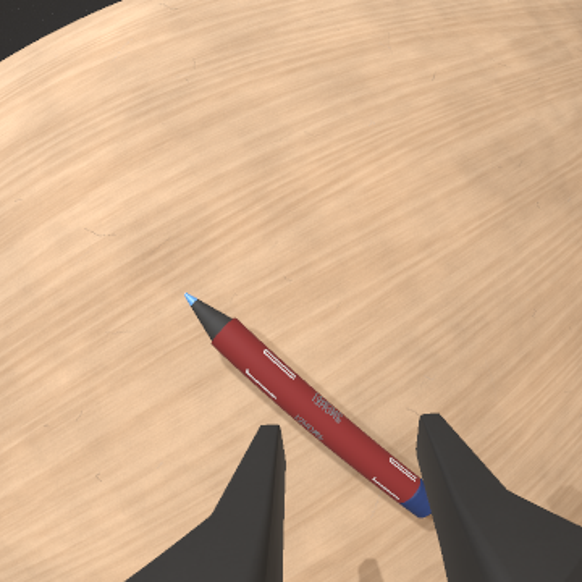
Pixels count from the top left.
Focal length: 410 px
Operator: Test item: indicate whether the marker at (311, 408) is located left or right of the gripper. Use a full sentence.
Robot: The marker at (311, 408) lies to the gripper's left.
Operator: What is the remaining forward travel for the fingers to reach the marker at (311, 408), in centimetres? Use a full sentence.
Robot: Moving straight along its axis, the tool tip reaches the level of the marker at (311, 408) after 5.0 cm.
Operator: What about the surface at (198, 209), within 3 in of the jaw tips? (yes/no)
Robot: No.
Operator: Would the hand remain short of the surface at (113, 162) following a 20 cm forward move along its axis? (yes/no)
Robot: No.
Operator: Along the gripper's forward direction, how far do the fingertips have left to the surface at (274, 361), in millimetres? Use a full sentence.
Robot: Projected onto the approach axis, the distance from the fingertips to the surface at (274, 361) comes to 61 mm.
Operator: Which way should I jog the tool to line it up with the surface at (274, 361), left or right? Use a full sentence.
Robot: To line up with the surface at (274, 361), the gripper must shift left.
